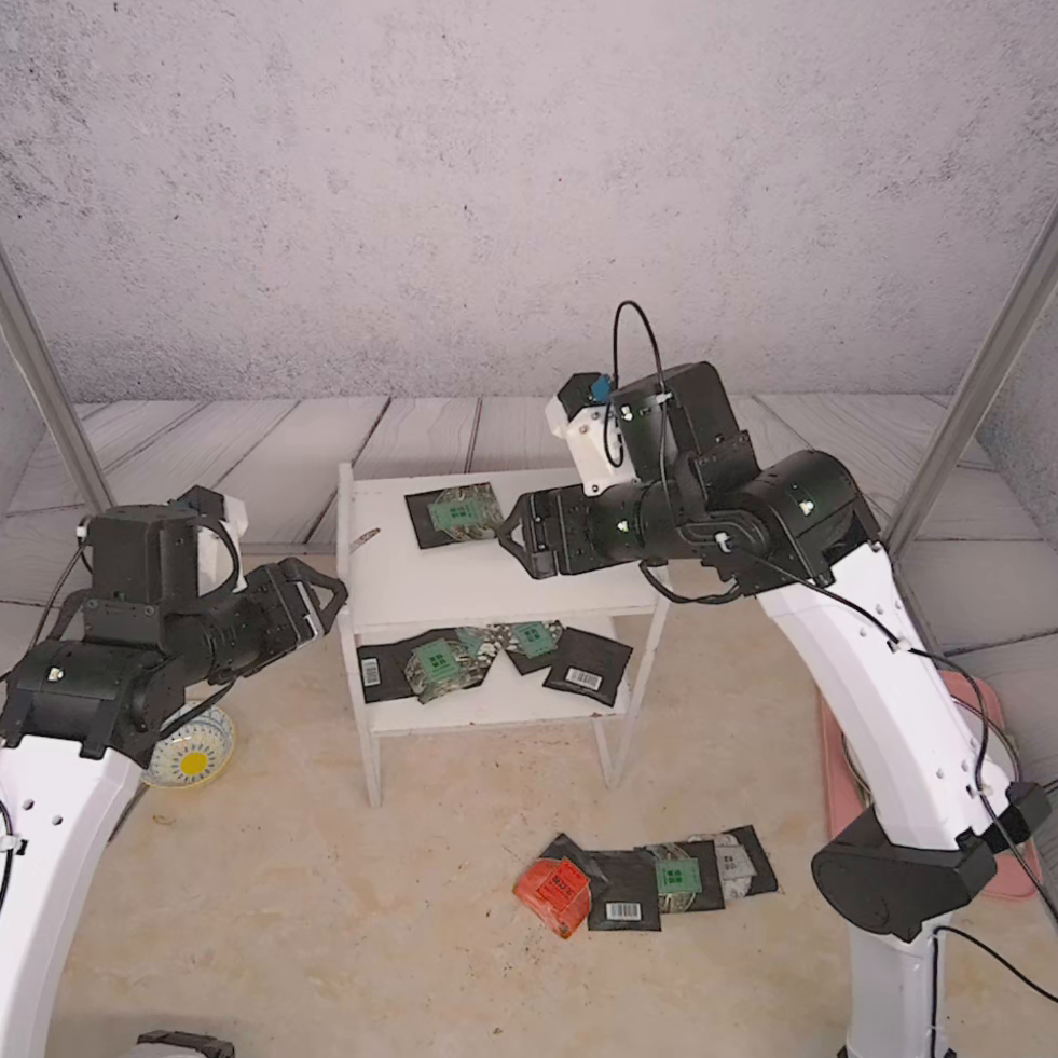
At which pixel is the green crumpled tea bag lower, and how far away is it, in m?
(457, 661), 0.887 m
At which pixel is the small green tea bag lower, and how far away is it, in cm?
(532, 646), 90.8 cm
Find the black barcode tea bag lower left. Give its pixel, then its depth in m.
(381, 669), 0.891 m
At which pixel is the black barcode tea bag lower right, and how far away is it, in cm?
(581, 664), 89.2 cm
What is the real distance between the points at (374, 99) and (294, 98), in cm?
8.1
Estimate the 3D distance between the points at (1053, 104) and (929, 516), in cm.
53.5
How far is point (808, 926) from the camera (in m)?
0.88
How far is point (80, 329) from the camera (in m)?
1.00
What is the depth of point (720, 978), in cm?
83.6
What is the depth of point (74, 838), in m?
0.43
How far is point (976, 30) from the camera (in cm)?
77.8
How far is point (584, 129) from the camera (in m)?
0.84
